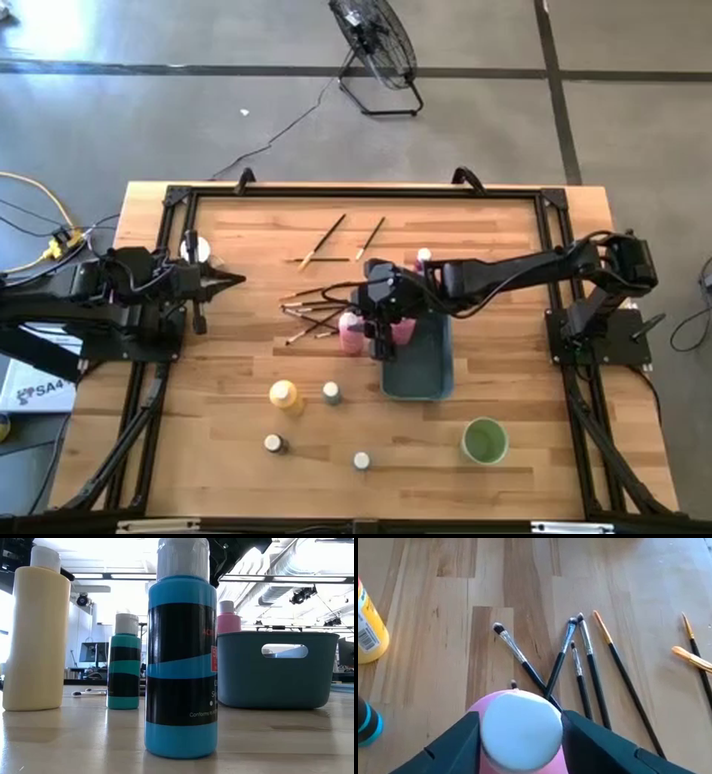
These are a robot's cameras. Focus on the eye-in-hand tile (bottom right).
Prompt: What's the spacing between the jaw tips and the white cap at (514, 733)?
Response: Looks like 1.7 cm.

